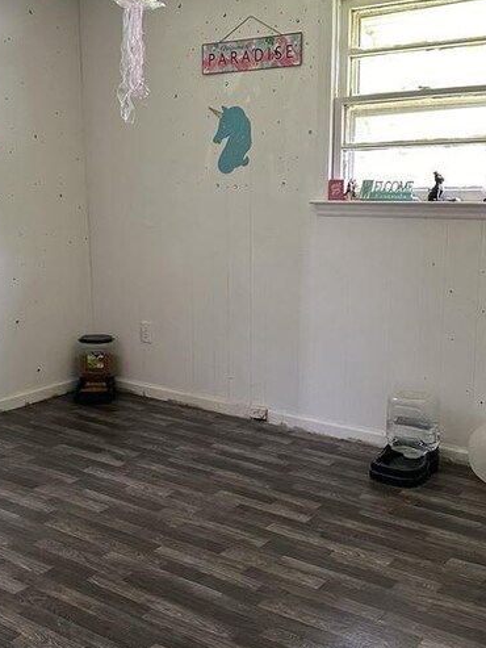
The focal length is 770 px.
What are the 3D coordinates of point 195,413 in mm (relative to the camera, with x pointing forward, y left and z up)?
(4607, 291, -538)

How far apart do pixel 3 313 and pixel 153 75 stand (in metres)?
1.69

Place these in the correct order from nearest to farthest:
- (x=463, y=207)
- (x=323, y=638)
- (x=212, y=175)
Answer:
(x=323, y=638) → (x=463, y=207) → (x=212, y=175)

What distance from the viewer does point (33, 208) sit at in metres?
4.72

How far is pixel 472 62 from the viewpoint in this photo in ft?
11.8

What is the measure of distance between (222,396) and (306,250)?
1060 millimetres

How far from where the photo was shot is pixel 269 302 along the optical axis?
4.32 m

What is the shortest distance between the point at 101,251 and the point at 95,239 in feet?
0.32

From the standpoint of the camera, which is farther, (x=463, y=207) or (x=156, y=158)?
(x=156, y=158)

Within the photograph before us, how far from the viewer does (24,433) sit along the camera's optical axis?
168 inches

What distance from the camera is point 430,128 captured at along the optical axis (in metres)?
3.74

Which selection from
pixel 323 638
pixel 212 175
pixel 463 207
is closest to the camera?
pixel 323 638

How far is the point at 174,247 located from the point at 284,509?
6.42 feet

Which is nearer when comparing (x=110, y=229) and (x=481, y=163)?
(x=481, y=163)

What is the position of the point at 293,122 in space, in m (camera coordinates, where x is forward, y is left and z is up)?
(4.09, -0.27, 1.06)

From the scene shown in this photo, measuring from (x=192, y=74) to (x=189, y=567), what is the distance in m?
2.83

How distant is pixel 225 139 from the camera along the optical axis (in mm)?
4328

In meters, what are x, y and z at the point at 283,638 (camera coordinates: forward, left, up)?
(2.37, -0.12, -0.97)

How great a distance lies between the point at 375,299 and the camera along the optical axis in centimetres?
397

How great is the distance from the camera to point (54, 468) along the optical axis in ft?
12.3

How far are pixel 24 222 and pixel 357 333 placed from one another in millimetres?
2156

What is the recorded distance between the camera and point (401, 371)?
12.9 feet

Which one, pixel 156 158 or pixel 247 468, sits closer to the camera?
pixel 247 468
